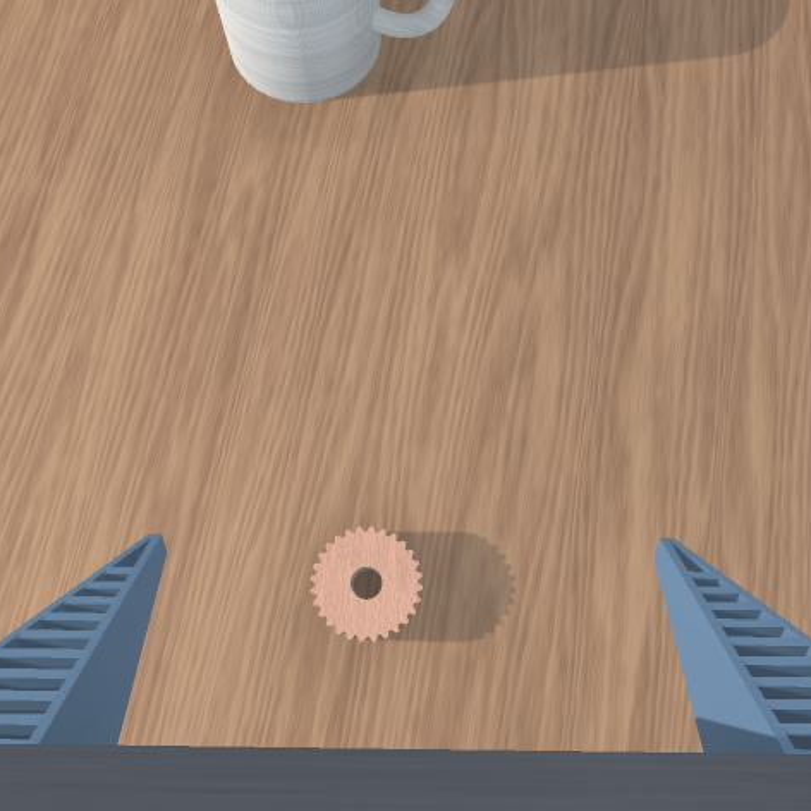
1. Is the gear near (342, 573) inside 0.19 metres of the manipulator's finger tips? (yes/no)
yes
